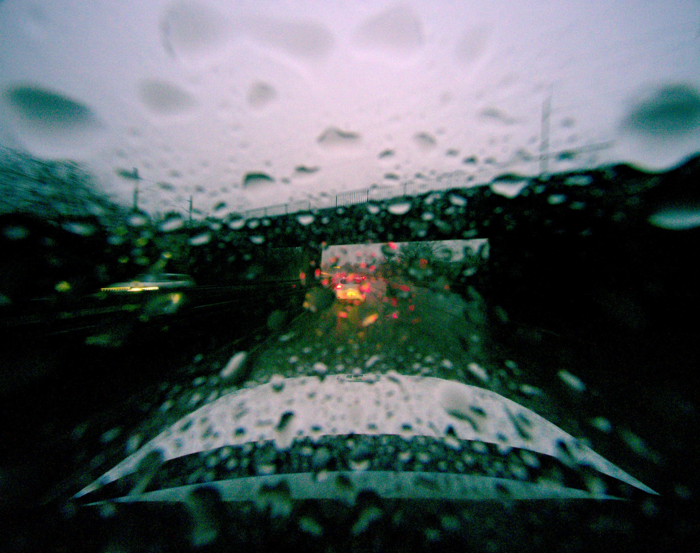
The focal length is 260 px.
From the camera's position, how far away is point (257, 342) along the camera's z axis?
5.93 m

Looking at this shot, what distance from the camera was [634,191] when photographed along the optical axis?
10.4 m

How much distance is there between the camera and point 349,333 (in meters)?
13.5

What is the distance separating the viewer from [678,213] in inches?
377

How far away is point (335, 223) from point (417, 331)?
1446 centimetres

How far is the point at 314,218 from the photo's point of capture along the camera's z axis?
20804mm

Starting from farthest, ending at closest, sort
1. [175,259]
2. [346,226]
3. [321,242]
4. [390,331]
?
[175,259], [321,242], [346,226], [390,331]

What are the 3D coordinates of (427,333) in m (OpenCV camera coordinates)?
(1.90, 1.51, 6.90)

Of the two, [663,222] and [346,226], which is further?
[346,226]

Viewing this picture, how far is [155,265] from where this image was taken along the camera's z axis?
26.9 meters

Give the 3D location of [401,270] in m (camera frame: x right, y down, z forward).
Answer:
(3.41, -0.31, 19.27)

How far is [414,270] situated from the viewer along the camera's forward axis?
19334 mm

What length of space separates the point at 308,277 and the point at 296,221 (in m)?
4.99

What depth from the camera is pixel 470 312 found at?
10.7m

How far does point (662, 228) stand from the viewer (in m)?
9.84

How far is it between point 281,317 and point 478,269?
23.0 m

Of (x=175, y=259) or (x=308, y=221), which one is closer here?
(x=308, y=221)

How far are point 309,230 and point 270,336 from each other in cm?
1595

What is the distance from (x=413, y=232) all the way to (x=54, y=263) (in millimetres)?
25283

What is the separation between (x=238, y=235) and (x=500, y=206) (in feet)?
77.6

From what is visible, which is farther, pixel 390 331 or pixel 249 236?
pixel 249 236

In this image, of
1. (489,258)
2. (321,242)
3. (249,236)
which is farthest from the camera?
(321,242)

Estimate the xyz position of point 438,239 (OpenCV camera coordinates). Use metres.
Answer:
(7.23, -3.00, 22.54)
